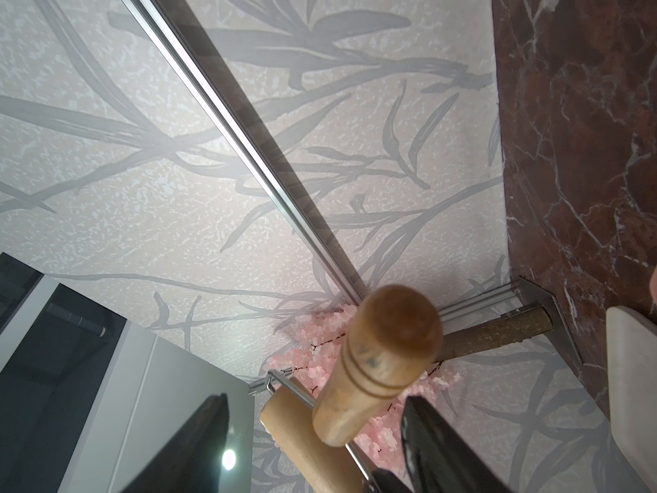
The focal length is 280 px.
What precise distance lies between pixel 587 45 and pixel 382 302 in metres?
0.348

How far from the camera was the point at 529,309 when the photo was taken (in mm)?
633

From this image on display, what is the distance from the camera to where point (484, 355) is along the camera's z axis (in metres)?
0.795

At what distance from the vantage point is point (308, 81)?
43.4 centimetres

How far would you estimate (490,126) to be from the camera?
51.9cm

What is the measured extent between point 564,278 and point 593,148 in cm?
26.1

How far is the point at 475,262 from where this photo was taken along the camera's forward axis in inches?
30.15

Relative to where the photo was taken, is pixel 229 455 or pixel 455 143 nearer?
pixel 455 143

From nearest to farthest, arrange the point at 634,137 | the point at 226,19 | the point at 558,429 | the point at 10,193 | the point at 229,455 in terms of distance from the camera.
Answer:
1. the point at 634,137
2. the point at 226,19
3. the point at 10,193
4. the point at 558,429
5. the point at 229,455

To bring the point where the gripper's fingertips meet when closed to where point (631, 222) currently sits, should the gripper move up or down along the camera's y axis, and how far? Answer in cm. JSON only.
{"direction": "up", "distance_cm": 7.5}

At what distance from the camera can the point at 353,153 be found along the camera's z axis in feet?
1.713

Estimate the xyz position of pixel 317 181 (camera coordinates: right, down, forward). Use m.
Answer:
(-0.025, -0.119, 0.548)

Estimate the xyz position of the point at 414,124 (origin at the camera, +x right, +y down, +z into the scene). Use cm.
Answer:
(15.1, -20.1, 50.2)

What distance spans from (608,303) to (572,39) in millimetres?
328

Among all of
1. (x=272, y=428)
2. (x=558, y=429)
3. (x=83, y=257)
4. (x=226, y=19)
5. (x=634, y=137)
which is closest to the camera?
(x=272, y=428)

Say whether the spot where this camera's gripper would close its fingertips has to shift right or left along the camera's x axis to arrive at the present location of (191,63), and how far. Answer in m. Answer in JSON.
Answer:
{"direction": "left", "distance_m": 0.181}

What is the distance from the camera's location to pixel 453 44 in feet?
1.407

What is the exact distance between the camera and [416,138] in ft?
1.702

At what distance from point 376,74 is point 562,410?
78.9 centimetres

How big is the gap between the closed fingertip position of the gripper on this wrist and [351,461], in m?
0.125

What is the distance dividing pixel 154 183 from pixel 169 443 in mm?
538

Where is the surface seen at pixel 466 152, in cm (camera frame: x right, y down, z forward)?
(26.2, -16.8, 54.9)

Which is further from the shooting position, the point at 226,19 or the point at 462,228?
the point at 462,228

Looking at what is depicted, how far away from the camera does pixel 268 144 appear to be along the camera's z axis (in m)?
0.487

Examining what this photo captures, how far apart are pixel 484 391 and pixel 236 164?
80.1 centimetres

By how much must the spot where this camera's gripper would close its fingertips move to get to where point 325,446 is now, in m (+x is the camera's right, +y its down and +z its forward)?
(0.002, 0.075, 0.092)

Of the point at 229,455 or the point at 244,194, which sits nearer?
the point at 244,194
